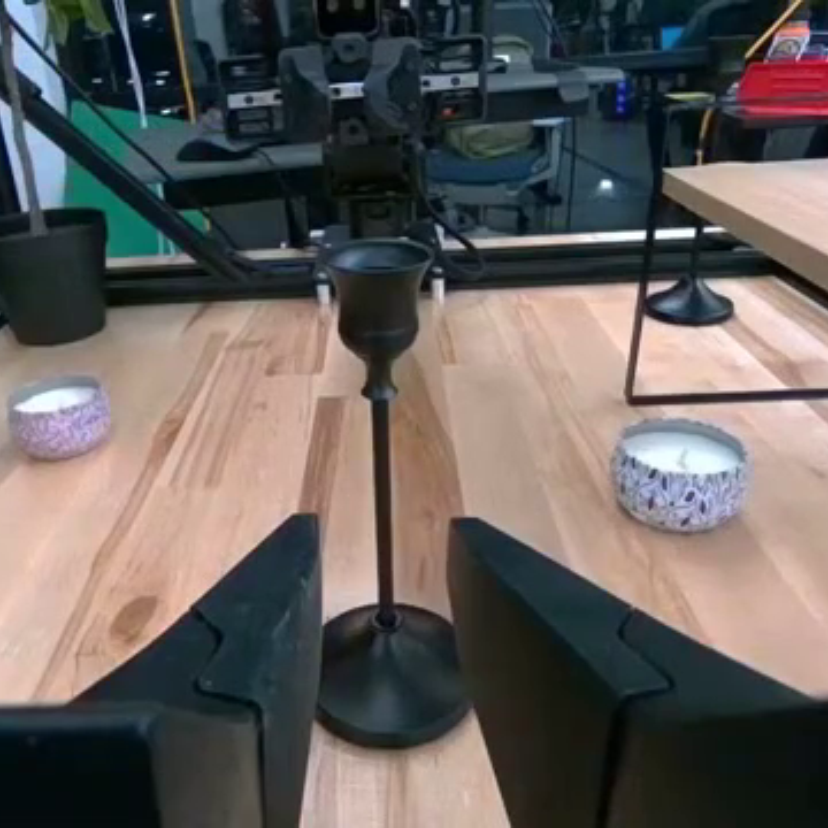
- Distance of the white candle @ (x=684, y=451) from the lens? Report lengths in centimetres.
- 37.1 centimeters
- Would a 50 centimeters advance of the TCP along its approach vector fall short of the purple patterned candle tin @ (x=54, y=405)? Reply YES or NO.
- NO
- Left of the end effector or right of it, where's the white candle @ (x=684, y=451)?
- right
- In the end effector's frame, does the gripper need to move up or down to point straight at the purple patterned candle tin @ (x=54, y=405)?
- down
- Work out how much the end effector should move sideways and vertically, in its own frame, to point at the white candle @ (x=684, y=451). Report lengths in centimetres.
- right: 16.6 centimeters and down: 9.1 centimeters
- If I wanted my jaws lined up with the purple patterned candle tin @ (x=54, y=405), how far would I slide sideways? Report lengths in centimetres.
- left: 18.4 centimeters
